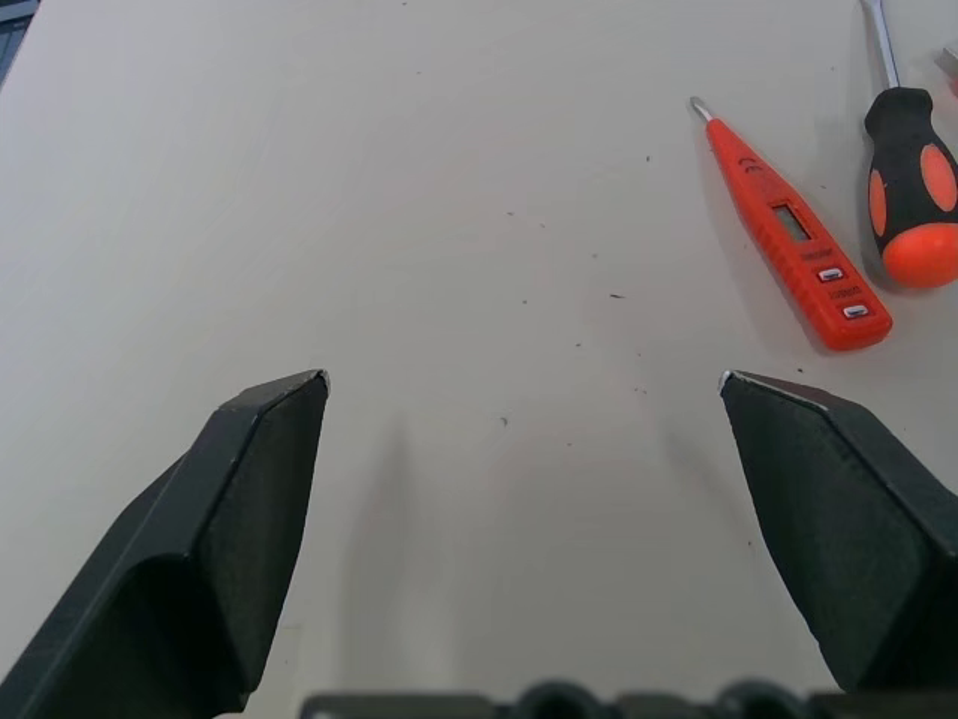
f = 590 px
**Question:** Set the gripper width for the orange screwdriver seen at column 840, row 306: how wide is it? A rough figure will do.
**Answer:** 19mm

**Question:** Distance, the all-orange screwdriver seen at column 913, row 183 to the orange screwdriver seen at column 840, row 306? A rough figure will do.
**Answer:** 46mm

**Question:** How far does the camera sit from the all-orange screwdriver seen at column 913, row 183? A rough figure will do.
**Answer:** 165mm

**Question:** What's the depth of the orange screwdriver seen at column 840, row 306 in this frame? A rough figure will do.
**Answer:** 155mm

